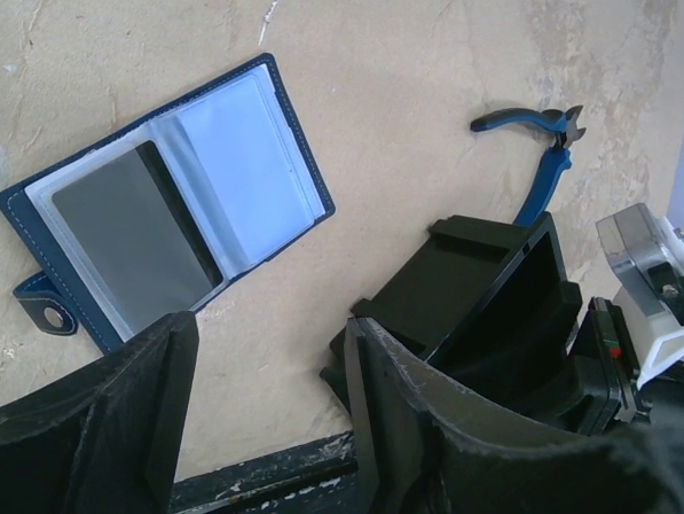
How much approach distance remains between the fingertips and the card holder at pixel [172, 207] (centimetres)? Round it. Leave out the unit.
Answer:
10
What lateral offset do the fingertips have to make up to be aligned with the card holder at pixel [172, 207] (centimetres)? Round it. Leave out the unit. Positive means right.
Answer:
-5
